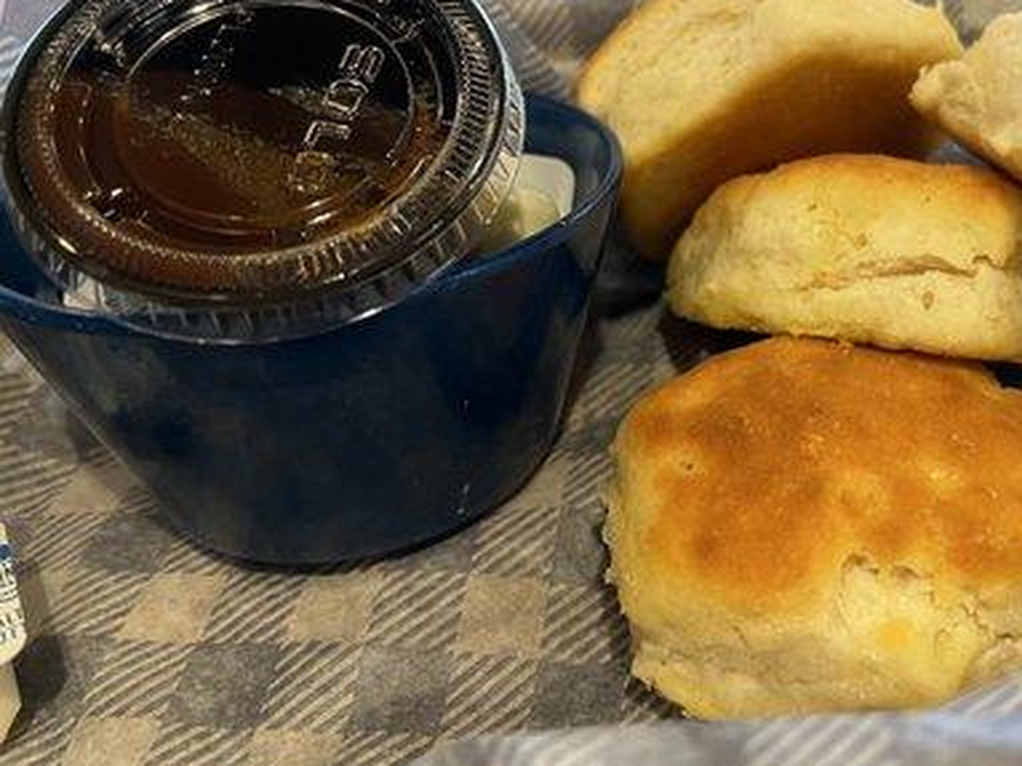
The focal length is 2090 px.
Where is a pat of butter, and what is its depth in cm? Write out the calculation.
Position in the image: (532, 201)
Edge pixels: (486, 252), (567, 164)
Apparent span = √((567 - 486)² + (252 - 164)²) = 120 px
Actual span ≈ 1.8 cm
Distance from the camera = focal length × actual span / apparent span = 2090 × 1.8 / 120 = 31.4 cm
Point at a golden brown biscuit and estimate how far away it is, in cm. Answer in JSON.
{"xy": [847, 532], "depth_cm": 26.9}
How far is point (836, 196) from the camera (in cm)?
29.6
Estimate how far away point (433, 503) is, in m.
0.30
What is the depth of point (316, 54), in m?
0.29
